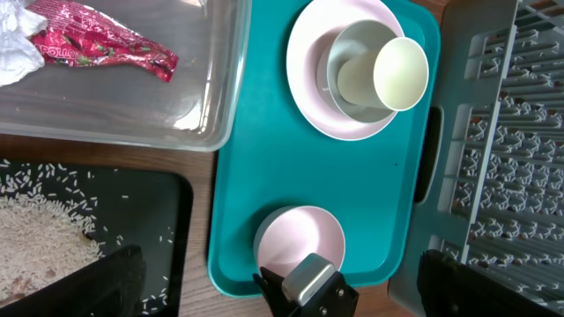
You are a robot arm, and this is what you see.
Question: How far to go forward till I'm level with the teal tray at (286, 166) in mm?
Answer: ~257 millimeters

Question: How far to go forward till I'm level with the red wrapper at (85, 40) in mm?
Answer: ~195 millimeters

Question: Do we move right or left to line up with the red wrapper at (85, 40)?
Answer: left

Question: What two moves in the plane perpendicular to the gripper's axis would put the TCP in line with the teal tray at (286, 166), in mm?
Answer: right 5 millimeters, down 99 millimeters

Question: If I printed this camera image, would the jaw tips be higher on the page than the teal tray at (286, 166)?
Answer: no

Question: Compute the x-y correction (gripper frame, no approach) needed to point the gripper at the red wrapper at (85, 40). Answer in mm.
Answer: left 171 millimeters, up 57 millimeters

